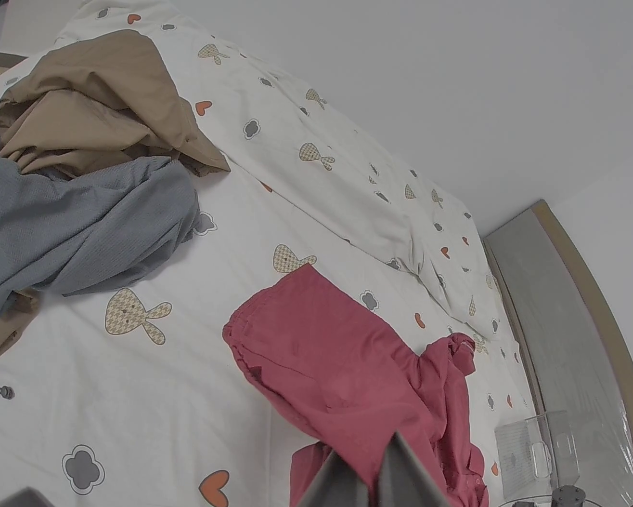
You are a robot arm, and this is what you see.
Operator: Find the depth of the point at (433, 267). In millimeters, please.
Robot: In camera coordinates, the point at (433, 267) has a depth of 591 mm.
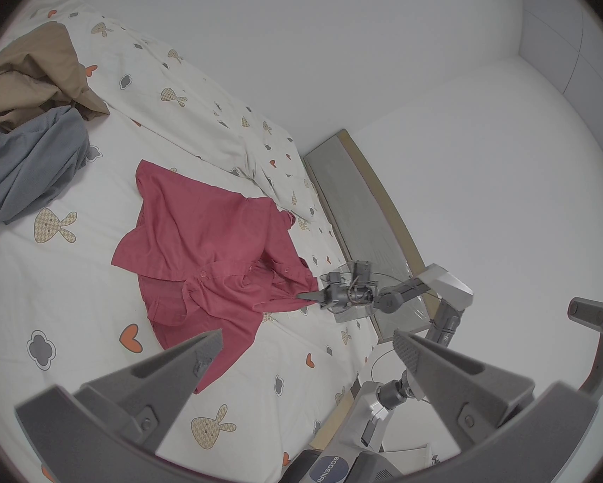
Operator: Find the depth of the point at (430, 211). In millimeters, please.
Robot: In camera coordinates, the point at (430, 211) has a depth of 1018 mm.
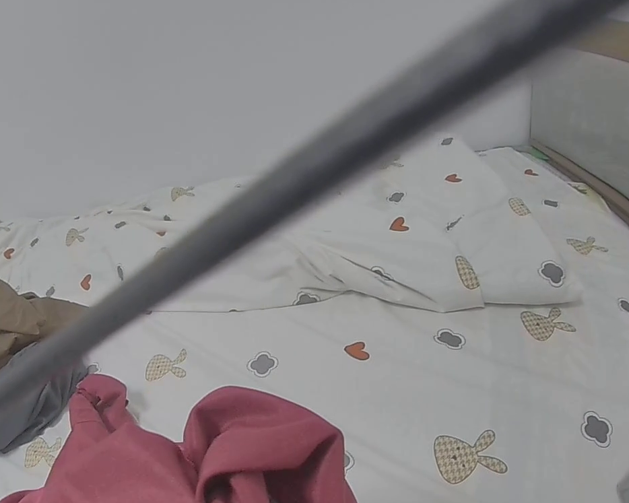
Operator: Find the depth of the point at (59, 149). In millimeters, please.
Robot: In camera coordinates, the point at (59, 149) has a depth of 956 mm.
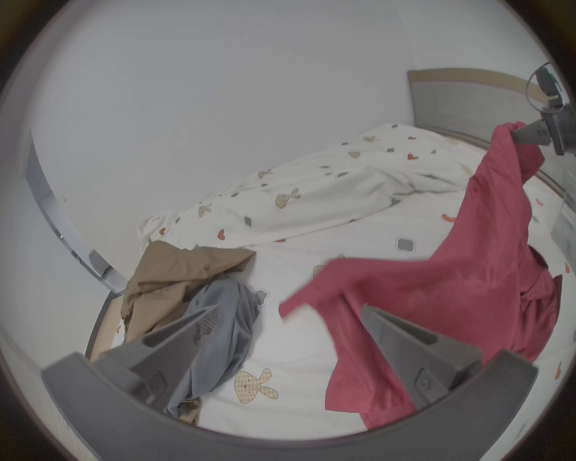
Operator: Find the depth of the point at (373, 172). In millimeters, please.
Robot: In camera coordinates, the point at (373, 172) has a depth of 375 mm.
